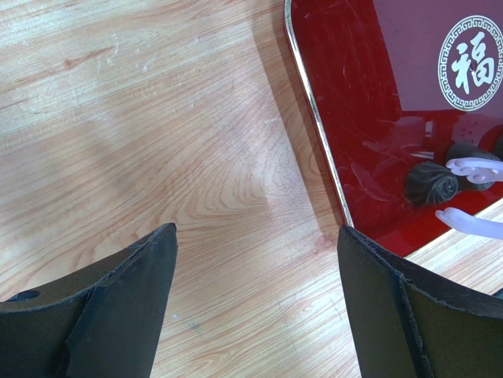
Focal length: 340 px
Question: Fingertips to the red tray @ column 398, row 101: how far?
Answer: Around 11.8 centimeters

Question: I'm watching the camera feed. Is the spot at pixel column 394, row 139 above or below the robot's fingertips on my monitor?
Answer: Above

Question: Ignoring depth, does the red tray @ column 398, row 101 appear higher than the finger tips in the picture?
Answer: Yes

